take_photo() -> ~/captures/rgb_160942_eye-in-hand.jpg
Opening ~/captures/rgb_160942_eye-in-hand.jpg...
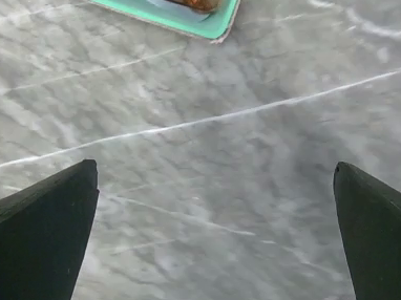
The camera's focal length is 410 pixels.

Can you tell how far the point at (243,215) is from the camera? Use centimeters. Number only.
26.1
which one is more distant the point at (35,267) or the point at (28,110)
point at (28,110)
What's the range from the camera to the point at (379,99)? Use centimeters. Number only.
23.1
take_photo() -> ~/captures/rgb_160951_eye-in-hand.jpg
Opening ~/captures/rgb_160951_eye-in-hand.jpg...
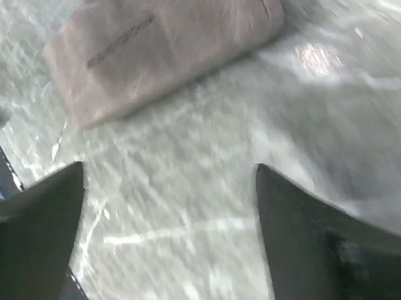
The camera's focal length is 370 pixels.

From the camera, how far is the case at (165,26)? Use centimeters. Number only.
16.6
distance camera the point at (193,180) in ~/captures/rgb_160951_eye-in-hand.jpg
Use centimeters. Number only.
23.6
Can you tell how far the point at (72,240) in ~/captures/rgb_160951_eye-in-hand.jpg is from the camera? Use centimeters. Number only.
13.4
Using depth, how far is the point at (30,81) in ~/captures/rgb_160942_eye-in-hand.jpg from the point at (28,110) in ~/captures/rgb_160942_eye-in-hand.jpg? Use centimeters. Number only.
1.7
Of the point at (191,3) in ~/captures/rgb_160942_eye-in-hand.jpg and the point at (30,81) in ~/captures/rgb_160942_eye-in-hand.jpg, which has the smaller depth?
point at (191,3) in ~/captures/rgb_160942_eye-in-hand.jpg
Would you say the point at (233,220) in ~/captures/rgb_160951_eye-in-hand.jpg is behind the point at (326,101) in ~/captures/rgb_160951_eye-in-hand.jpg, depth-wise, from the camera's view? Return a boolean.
True
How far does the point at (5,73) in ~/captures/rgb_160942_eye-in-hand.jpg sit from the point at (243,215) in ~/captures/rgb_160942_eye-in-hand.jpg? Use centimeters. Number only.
15.7
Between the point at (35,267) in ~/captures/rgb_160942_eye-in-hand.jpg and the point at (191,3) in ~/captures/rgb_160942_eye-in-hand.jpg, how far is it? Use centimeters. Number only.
12.4
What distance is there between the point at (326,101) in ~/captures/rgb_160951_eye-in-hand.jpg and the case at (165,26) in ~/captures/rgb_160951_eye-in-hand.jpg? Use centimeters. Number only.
8.0
